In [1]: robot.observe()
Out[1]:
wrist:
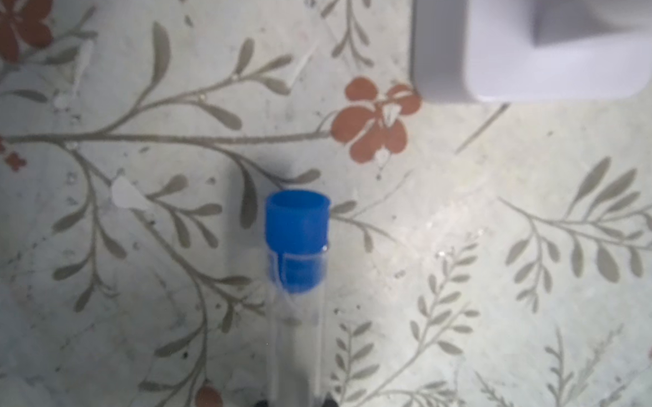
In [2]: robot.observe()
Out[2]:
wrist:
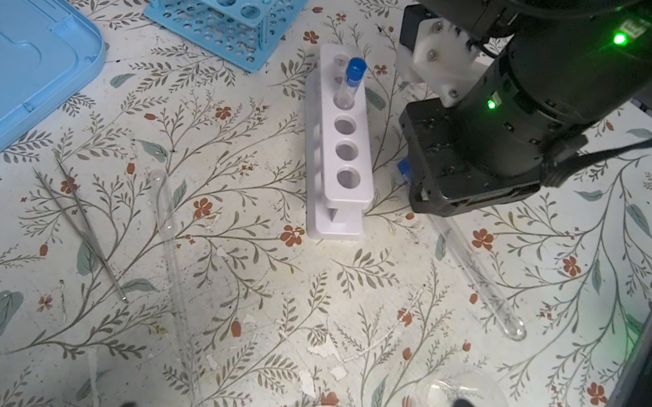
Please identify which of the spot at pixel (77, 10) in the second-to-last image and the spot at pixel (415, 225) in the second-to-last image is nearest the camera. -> The spot at pixel (77, 10) in the second-to-last image.
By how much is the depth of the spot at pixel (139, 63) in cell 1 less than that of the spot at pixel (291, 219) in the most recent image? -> 23.0 centimeters.
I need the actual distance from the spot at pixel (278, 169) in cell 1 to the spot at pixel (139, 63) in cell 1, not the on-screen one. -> 3.6 centimeters.
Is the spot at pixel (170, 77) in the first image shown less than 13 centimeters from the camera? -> Yes.
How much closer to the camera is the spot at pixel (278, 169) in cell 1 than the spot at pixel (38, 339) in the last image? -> 15.1 centimeters.
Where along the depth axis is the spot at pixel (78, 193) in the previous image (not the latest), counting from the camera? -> 7.9 centimeters.
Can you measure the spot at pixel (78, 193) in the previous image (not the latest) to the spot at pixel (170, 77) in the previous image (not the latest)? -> 3.2 centimeters.
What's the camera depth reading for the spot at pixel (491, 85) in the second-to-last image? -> 7.4 centimeters.
